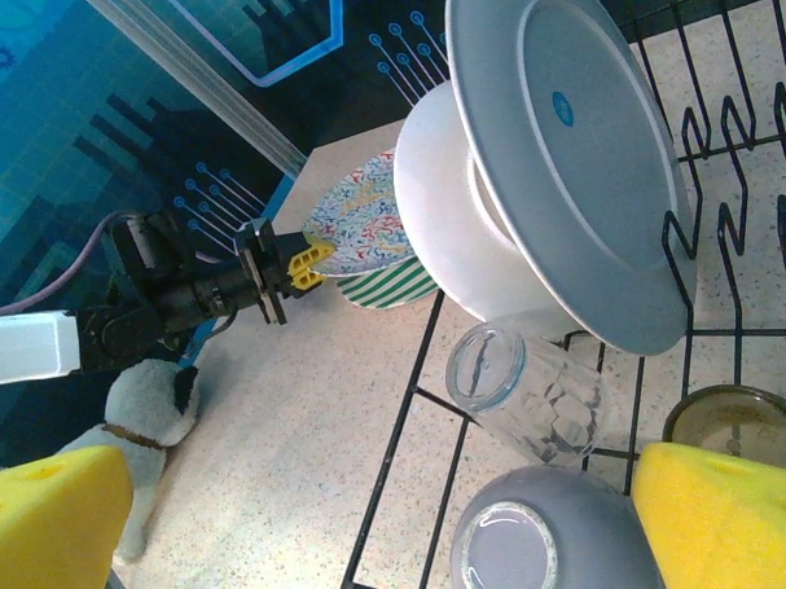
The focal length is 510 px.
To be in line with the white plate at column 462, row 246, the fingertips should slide five centimetres right.
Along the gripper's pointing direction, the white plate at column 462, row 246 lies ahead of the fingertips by twenty-three centimetres.
